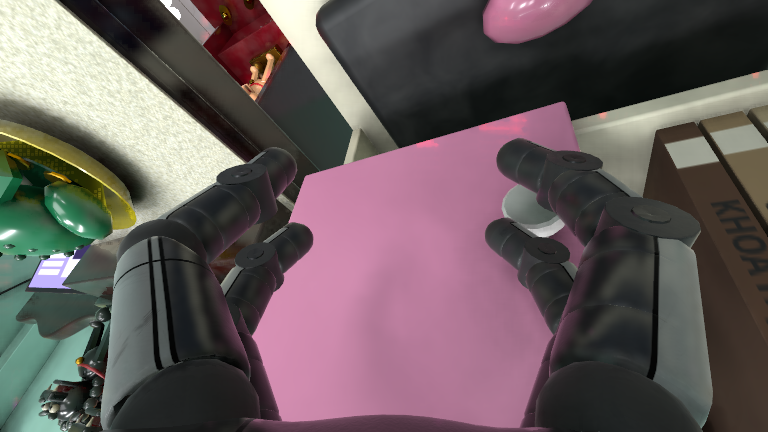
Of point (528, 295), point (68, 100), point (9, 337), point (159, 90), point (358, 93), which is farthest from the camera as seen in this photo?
point (9, 337)

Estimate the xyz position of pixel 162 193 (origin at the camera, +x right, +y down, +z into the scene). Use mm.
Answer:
(-270, -27, 380)

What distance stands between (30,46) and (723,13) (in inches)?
20.65

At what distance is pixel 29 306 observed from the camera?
102.5 centimetres

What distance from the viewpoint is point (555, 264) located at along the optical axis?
0.112m

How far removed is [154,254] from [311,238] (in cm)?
8.0

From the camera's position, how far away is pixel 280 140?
0.375 metres

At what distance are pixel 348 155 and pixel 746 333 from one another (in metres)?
0.359

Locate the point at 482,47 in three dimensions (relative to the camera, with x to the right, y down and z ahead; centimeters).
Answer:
(9.0, -15.4, 28.4)

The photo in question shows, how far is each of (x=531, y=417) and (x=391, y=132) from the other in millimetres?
344

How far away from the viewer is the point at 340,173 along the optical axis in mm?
297

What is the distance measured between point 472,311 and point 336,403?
92 millimetres

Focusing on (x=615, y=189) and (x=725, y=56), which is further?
(x=725, y=56)

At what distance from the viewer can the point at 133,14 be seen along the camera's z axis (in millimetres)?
250

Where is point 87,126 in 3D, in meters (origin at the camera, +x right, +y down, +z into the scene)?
(-0.282, -0.085, 0.296)

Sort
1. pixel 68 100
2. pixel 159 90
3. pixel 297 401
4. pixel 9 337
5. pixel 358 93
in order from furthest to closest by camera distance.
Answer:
1. pixel 9 337
2. pixel 358 93
3. pixel 68 100
4. pixel 159 90
5. pixel 297 401

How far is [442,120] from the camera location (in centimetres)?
35.6

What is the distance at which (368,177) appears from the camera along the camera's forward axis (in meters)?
0.273

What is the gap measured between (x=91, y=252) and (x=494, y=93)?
2.226ft

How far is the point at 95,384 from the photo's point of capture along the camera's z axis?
462 millimetres

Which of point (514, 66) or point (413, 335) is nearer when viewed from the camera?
point (413, 335)

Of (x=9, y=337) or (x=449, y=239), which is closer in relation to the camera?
(x=449, y=239)

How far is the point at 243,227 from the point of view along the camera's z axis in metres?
0.095
